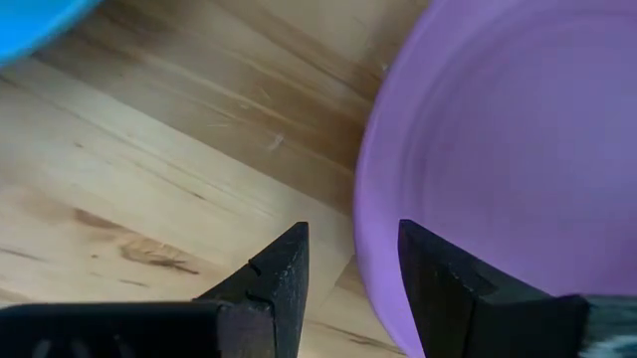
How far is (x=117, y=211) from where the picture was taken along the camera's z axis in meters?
0.122

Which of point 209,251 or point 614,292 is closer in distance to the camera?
point 209,251

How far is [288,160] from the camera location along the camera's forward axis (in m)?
0.126

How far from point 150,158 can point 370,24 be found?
9.5cm

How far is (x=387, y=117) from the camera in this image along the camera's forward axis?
11.6cm

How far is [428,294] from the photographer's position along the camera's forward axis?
0.081 meters

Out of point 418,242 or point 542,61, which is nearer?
point 418,242

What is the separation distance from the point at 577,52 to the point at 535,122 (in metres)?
0.031

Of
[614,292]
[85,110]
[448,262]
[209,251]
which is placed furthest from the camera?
[614,292]

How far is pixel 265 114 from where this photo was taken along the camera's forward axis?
12.0 cm

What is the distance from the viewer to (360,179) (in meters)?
0.118

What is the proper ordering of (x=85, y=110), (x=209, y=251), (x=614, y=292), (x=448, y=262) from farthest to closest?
(x=614, y=292), (x=209, y=251), (x=85, y=110), (x=448, y=262)

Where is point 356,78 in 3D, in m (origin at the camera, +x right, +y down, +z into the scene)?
(0.012, -0.038, 0.121)

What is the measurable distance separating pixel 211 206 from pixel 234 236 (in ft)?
0.051

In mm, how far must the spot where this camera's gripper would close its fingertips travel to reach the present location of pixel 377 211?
19

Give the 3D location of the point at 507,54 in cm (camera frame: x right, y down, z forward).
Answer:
(6.9, -4.8, 12.1)

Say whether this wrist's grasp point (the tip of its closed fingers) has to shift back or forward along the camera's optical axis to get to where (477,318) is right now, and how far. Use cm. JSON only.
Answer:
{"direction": "back", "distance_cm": 4.8}

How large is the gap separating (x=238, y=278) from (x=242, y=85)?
0.246 feet

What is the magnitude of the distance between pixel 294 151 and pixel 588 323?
10.2 centimetres

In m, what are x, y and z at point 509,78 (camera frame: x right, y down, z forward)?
(0.072, -0.039, 0.124)

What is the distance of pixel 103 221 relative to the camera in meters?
0.123

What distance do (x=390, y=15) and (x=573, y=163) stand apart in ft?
0.333

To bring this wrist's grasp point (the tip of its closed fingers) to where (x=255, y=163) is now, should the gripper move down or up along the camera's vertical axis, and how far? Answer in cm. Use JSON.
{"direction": "up", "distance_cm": 2.5}

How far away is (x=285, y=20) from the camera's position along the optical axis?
112 millimetres

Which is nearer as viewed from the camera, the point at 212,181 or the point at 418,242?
the point at 418,242

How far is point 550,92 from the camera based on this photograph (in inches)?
5.06

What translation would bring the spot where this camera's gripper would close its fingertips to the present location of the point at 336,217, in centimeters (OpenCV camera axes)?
(-0.5, -0.3, 2.7)
